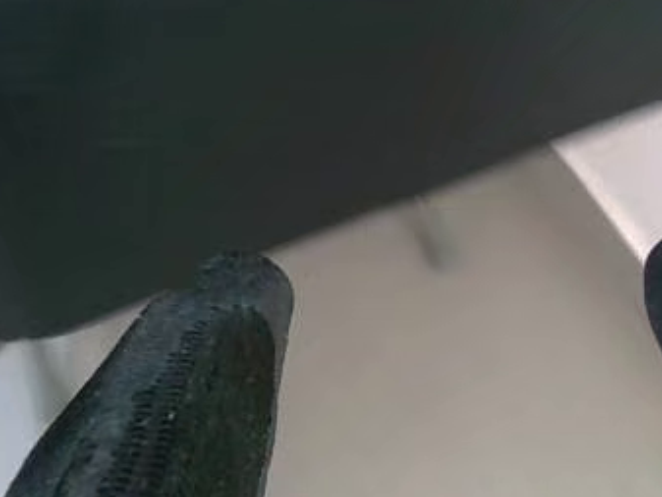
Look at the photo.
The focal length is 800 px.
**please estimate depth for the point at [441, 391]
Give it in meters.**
0.90 m

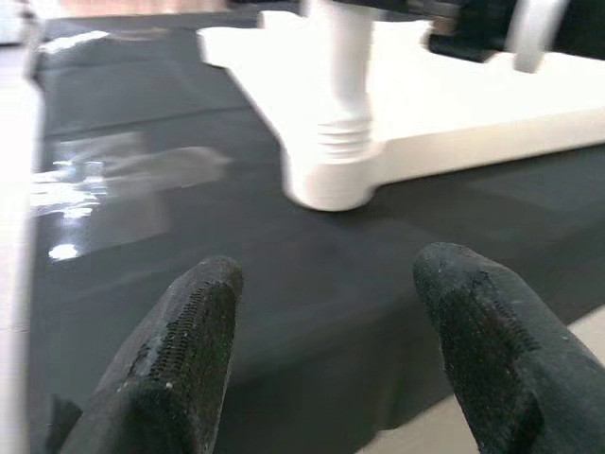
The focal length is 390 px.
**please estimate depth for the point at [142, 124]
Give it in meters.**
0.35 m

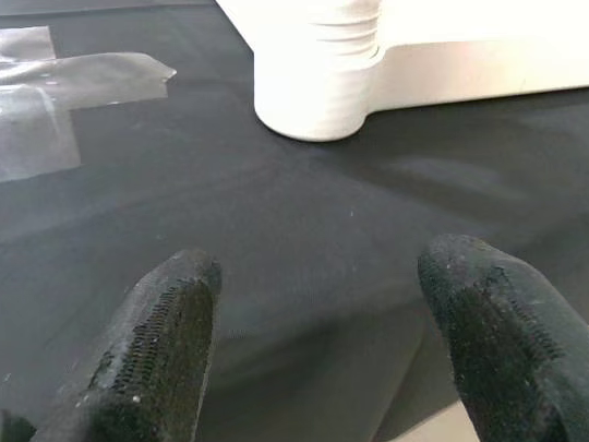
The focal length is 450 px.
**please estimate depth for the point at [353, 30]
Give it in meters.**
0.18 m

